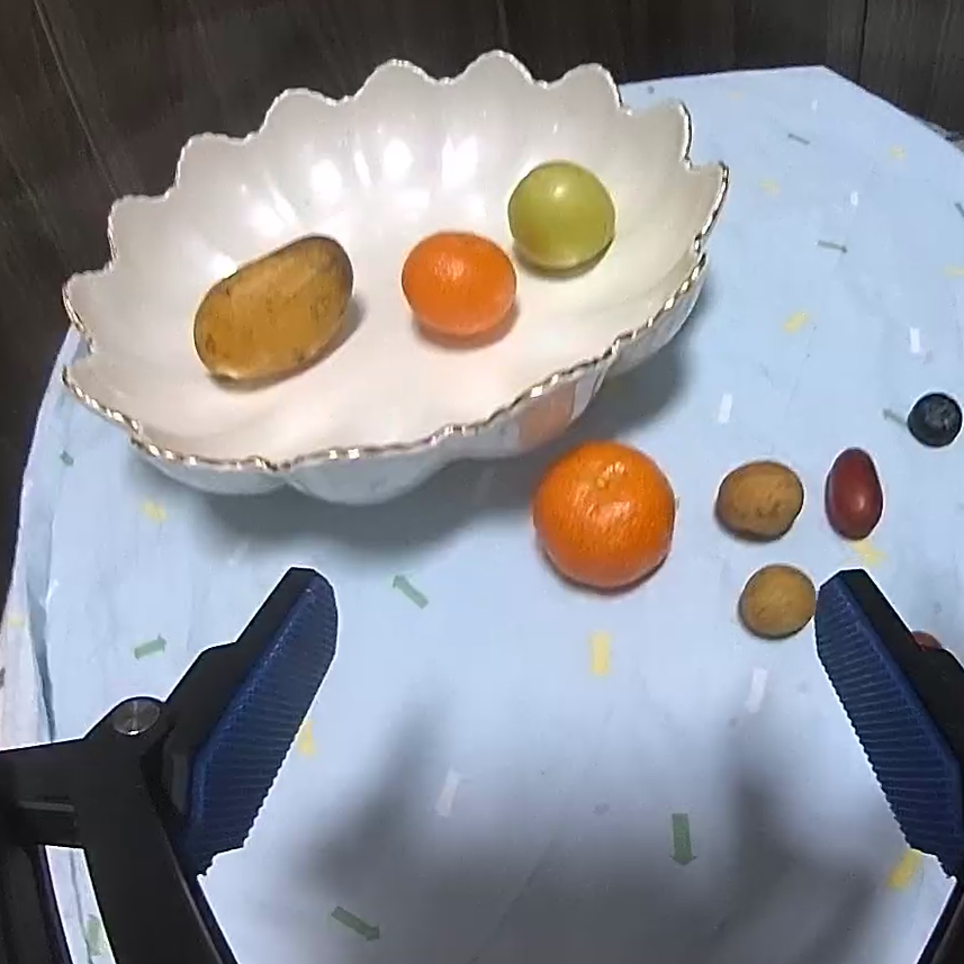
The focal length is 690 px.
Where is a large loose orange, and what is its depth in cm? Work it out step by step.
Location: (605, 515)
Edges: (604, 441), (604, 593)
Size in pixels = 593 - 441 = 152 px
Real size ≈ 4.7 cm
Distance = focal length * real size / size in pixels = 690 * 4.7 / 152 = 21.3 cm
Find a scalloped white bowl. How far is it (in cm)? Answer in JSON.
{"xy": [380, 347], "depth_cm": 29.0}
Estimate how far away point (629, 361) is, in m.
0.23
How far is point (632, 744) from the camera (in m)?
0.18
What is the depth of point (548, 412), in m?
0.20
